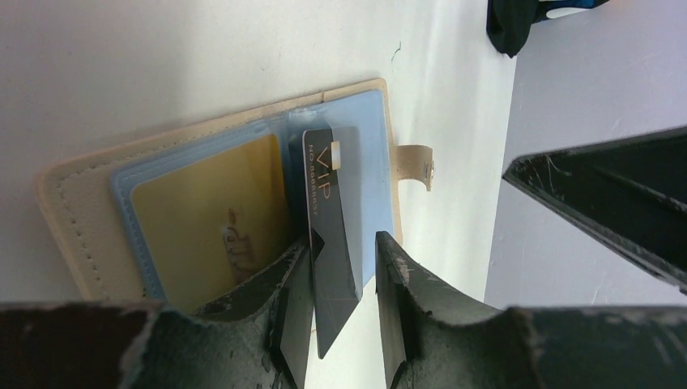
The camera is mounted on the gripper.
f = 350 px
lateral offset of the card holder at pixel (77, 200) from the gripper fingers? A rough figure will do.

6 cm to the left to line up with the card holder at pixel (77, 200).

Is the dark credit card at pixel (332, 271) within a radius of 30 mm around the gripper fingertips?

Yes.

